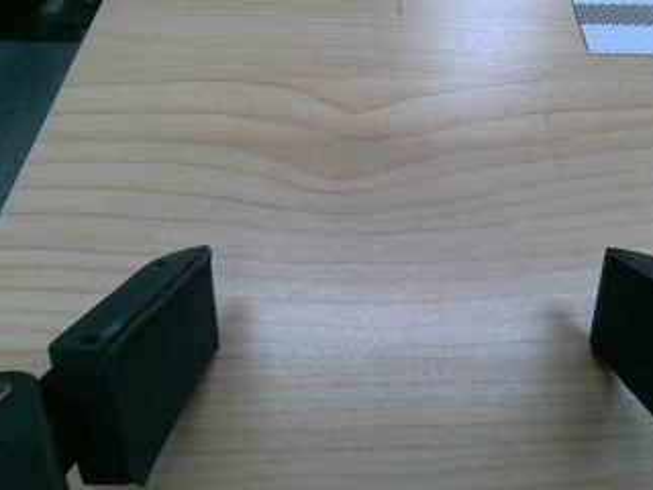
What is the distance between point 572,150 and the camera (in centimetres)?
12.8

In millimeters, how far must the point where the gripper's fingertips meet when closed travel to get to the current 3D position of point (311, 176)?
42

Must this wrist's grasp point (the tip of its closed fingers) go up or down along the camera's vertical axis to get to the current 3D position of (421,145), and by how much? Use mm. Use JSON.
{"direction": "up", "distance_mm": 38}

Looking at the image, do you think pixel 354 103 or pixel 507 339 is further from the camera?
pixel 354 103

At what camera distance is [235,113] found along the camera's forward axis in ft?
0.480

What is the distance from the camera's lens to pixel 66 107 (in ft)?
0.503

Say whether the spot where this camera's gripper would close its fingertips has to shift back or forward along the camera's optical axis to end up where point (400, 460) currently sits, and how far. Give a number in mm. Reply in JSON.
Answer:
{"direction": "back", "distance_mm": 18}

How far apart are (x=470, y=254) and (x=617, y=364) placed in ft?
0.144

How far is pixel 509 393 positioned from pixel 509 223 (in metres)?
0.046

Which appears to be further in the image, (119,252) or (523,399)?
(119,252)

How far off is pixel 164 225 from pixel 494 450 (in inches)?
4.02

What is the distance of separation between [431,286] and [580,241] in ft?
0.142

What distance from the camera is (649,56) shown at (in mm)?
138

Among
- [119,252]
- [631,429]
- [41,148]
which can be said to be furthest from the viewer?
[41,148]

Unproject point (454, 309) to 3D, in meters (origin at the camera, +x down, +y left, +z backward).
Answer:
(0.016, -0.032, -0.109)

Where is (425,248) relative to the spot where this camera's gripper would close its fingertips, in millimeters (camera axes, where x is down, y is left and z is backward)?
(-7, -7, -6)

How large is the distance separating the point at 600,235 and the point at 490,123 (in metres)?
0.047

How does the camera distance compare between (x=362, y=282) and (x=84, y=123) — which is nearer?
(x=362, y=282)

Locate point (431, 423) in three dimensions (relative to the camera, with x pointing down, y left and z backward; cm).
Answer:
(4.0, -2.4, -9.7)

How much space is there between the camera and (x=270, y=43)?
0.161 metres

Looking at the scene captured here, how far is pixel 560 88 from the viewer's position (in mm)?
135

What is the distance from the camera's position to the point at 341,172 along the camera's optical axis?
13.2 centimetres

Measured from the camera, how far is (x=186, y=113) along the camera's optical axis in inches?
5.82

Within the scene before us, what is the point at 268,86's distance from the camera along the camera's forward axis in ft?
0.494

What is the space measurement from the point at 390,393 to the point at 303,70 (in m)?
0.110

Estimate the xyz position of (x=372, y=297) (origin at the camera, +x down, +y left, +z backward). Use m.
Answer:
(0.013, -0.012, -0.113)

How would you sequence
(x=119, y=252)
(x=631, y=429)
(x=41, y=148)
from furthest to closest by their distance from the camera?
1. (x=41, y=148)
2. (x=119, y=252)
3. (x=631, y=429)
